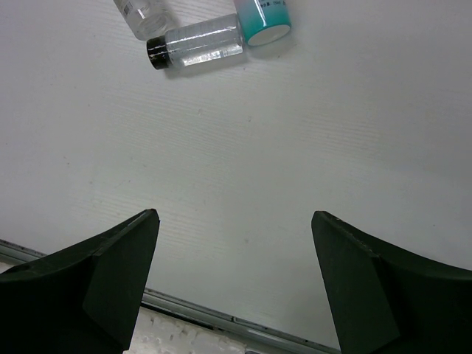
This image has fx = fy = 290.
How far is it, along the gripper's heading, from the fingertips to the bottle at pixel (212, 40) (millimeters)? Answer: 182 mm
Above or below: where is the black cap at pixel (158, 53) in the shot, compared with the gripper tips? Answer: Above
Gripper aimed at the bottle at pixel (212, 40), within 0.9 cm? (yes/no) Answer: No
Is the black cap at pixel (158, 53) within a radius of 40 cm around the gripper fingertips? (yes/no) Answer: Yes
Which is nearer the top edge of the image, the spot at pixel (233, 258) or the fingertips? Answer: The fingertips
